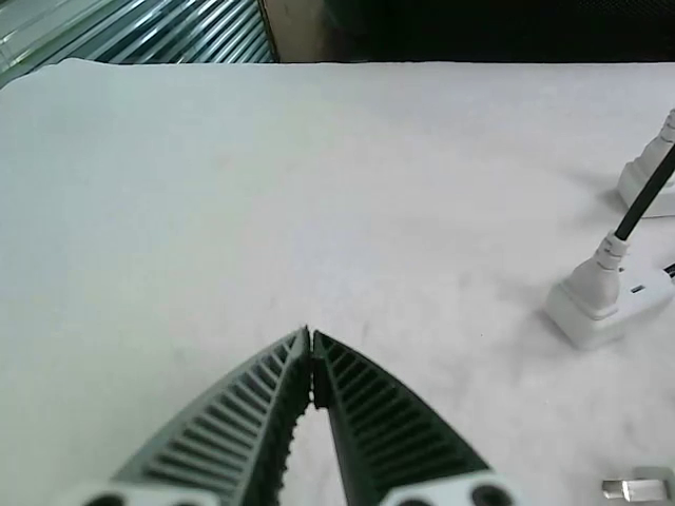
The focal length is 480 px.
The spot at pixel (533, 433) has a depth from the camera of 7 inches.
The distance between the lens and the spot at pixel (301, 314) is 8 inches.
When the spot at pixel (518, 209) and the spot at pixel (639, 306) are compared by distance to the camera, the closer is the spot at pixel (639, 306).
